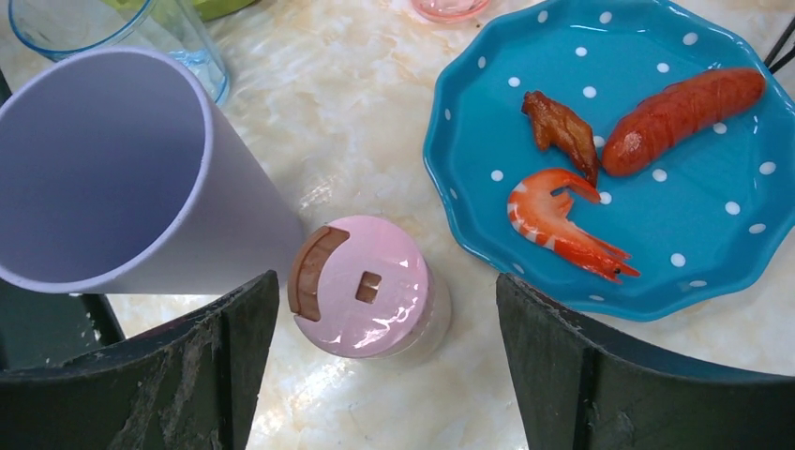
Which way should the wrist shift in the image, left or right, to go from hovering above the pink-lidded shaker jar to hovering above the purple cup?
Left.
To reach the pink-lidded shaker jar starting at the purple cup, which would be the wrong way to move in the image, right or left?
Left.
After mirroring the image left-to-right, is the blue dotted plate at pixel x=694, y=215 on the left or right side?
Left.
